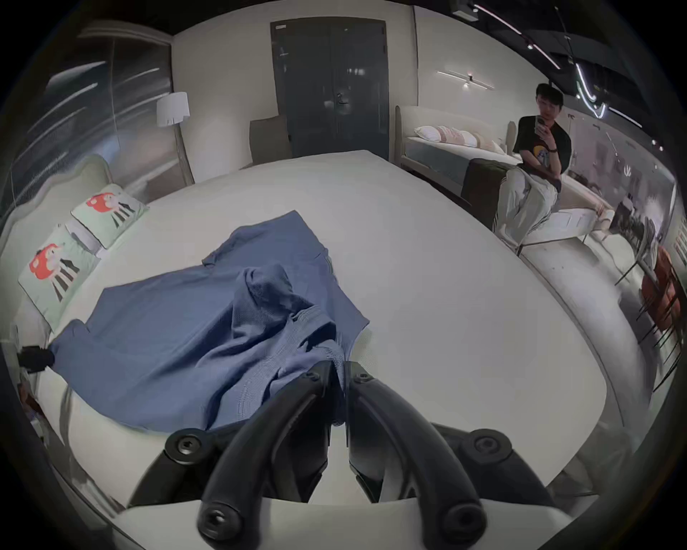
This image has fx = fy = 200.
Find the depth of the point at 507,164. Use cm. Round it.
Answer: 115 cm
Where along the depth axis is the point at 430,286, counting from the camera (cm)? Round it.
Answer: 28 cm
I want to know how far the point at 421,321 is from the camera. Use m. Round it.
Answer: 0.24 m
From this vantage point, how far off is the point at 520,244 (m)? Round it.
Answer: 0.89 m
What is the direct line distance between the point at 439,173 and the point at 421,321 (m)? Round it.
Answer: 2.00 m
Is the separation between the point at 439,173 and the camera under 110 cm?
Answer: no
